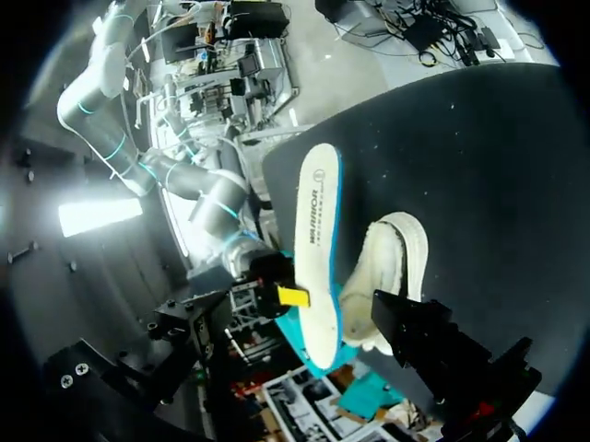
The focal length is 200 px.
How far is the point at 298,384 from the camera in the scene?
79.11 inches

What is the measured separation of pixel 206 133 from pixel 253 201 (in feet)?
12.537

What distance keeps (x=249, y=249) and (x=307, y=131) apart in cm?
26.5

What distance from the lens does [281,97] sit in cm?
163.0

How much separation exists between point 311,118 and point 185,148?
1069 millimetres

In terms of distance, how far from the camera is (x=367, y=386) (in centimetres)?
101.5

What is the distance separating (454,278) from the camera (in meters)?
0.181

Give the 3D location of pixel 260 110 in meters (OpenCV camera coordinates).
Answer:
(-0.546, -1.584, 2.302)

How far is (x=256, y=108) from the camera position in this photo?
2414mm

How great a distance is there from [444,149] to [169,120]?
146.0 cm

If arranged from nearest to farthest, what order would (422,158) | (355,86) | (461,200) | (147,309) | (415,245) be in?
(461,200) → (422,158) → (415,245) → (355,86) → (147,309)

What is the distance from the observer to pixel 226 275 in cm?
180.5

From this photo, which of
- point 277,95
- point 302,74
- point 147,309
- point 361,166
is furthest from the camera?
point 147,309

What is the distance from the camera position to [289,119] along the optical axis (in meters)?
1.816

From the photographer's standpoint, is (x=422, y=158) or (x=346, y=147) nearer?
(x=422, y=158)

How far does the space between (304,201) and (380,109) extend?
161 mm

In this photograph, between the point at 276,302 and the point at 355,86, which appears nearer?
the point at 276,302

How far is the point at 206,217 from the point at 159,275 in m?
5.188

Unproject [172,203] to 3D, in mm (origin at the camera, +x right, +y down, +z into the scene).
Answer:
(-3584, -653, 4617)

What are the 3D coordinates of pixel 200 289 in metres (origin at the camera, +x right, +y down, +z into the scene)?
(-1.029, 0.655, 1.750)

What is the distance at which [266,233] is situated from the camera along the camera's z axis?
1.474 m

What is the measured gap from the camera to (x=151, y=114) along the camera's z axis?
3330mm

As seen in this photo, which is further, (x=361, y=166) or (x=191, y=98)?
(x=191, y=98)
